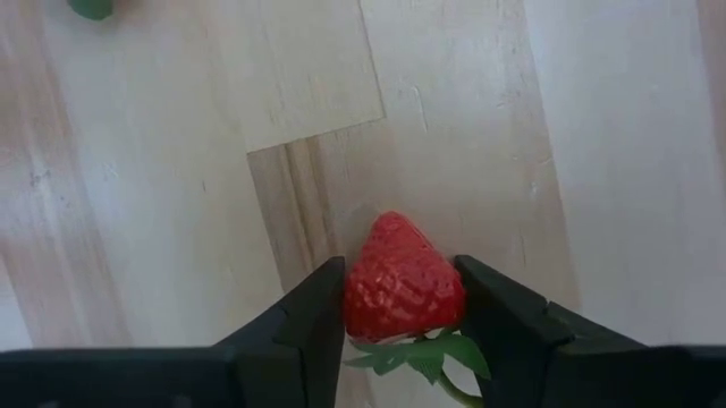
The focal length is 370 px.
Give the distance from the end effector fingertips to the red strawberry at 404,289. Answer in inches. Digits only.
0.8
